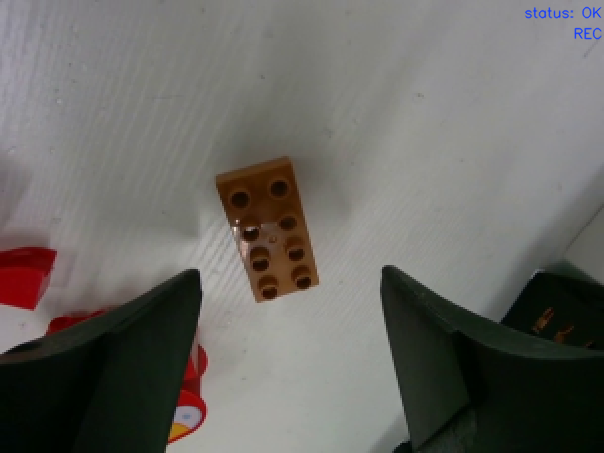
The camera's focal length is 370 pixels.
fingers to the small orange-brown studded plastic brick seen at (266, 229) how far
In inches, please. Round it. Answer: Approximately 1 inch
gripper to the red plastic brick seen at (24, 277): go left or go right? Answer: Left
